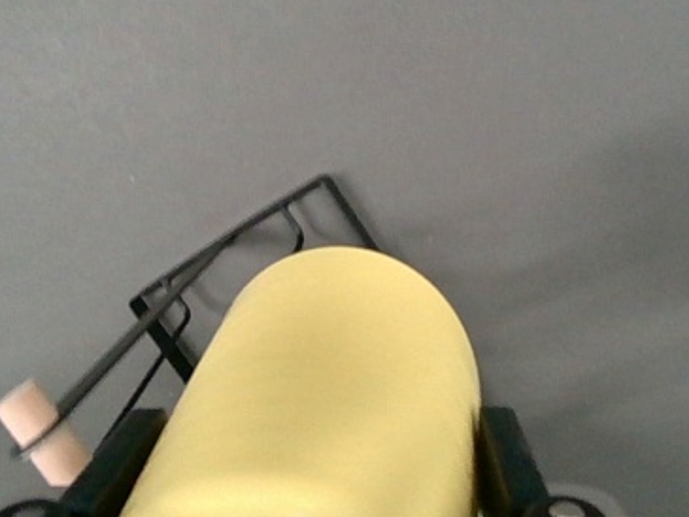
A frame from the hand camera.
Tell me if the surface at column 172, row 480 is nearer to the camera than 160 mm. yes
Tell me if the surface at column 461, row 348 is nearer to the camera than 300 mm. yes
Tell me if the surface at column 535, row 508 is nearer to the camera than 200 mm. yes
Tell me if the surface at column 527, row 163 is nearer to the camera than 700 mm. yes
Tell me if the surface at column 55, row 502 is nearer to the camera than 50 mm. no
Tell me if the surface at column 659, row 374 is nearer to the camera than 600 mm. yes
